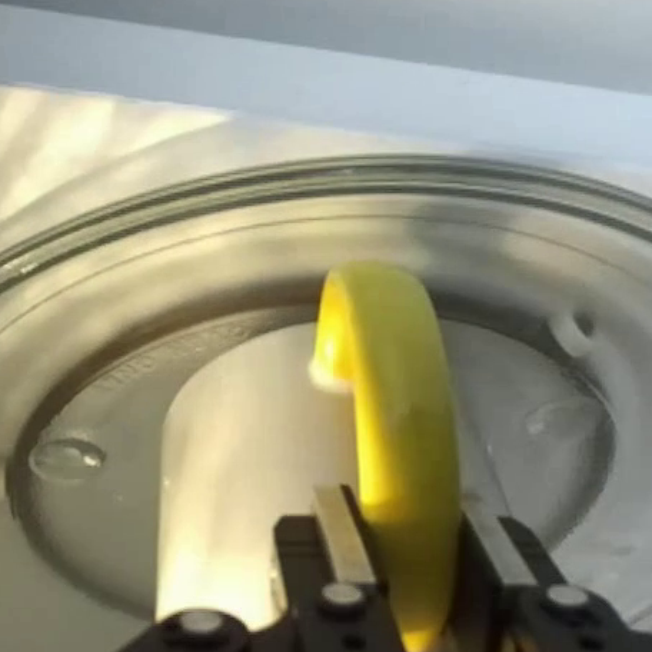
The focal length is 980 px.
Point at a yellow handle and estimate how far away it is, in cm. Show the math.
Location: (381, 355)
Edge pixels: (348, 266), (453, 578)
Span in pixels = √((453 − 348)² + (578 − 266)²) = 329 px
True span ≈ 5.9 cm
Distance from the camera = focal length × true span ÷ span in pixels = 980 × 5.9 ÷ 329 = 17.6 cm
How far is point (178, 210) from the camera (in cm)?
19.5
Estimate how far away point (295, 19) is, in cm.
21.8
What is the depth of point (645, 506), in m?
0.291
